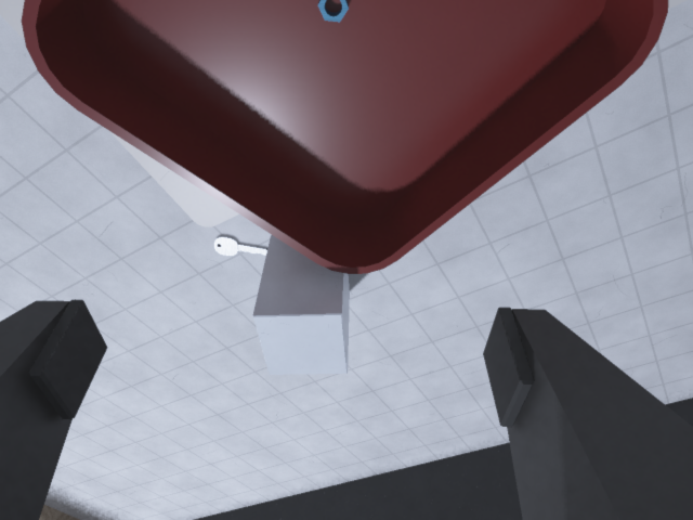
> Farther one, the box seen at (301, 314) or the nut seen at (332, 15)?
The box.
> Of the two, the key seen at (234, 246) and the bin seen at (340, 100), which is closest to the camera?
The bin.
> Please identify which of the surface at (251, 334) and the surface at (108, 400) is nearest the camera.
The surface at (251, 334).
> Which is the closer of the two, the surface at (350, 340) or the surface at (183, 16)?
The surface at (183, 16).
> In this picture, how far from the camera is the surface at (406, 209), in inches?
14.6 inches.
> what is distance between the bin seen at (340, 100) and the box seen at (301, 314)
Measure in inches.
6.1 inches.
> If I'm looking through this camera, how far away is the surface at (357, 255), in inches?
14.6 inches.
